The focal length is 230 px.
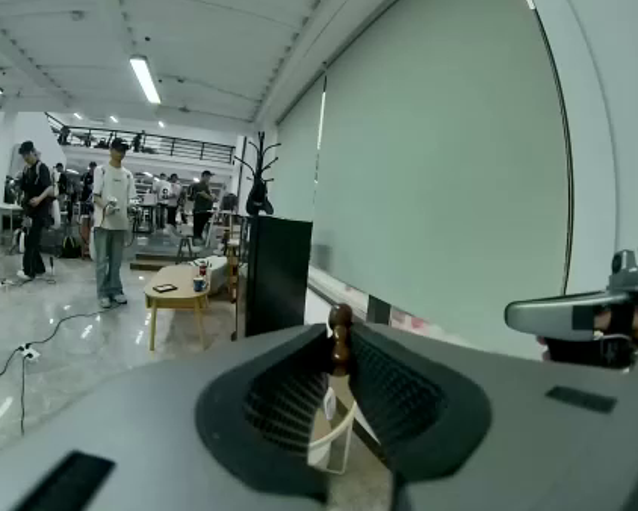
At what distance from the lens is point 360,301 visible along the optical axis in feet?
5.881

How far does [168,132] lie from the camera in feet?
13.056

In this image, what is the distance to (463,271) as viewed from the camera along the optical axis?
2.575 feet

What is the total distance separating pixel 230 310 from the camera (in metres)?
2.488

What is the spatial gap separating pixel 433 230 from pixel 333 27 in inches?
73.39

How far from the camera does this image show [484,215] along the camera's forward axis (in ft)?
2.280

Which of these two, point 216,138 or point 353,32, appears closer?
point 353,32

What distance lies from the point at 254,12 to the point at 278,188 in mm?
2064

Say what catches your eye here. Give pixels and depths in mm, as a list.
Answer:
- black cabinet [275,269]: 1430 mm

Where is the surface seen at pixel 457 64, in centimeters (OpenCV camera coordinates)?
(60.2, -81.9, 67.3)

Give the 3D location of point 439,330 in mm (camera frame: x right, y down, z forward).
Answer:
(624, 415, 1116)

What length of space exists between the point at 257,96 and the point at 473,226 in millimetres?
3585

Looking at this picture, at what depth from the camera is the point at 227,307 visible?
2.544 meters

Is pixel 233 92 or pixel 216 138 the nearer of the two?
pixel 233 92

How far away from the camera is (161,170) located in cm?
416.8

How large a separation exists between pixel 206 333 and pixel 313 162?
6.011 feet

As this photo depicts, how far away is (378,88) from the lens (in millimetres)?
1152

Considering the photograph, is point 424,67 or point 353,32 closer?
point 424,67
